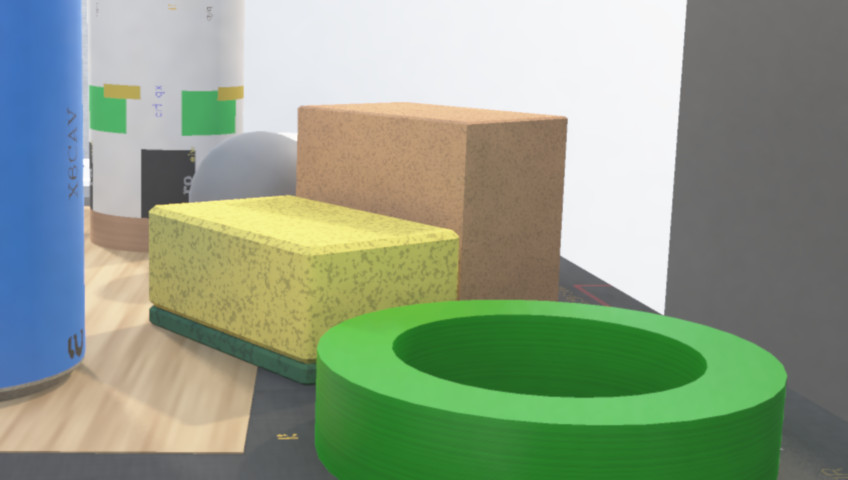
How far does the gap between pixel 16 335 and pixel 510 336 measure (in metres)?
0.13

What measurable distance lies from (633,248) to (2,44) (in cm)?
305.2

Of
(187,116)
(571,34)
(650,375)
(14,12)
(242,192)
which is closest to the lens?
(14,12)

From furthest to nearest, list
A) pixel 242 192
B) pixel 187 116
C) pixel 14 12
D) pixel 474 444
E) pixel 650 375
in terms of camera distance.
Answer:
pixel 187 116
pixel 242 192
pixel 650 375
pixel 14 12
pixel 474 444

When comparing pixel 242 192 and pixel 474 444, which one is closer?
pixel 474 444

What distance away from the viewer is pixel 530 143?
1.352 ft

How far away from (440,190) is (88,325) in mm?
123

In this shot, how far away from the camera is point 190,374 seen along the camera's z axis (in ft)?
1.15

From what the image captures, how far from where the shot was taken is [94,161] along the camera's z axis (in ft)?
1.75

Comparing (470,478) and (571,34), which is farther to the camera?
(571,34)

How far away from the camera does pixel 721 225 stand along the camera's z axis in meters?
0.71

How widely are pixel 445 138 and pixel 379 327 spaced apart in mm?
94

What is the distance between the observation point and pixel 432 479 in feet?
0.83

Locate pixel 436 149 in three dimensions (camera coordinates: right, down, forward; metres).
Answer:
(0.004, -0.029, 0.393)

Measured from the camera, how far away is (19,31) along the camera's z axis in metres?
0.30

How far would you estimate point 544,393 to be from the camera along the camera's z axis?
33.9cm

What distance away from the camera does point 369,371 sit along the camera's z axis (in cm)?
27.5

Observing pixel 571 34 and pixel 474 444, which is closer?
pixel 474 444

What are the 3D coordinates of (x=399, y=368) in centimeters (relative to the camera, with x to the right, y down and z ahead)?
(-0.6, 2.9, 27.8)

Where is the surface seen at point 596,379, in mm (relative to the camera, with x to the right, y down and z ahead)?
(47, 38, 334)

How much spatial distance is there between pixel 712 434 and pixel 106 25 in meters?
0.35

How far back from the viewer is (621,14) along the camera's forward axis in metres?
3.23
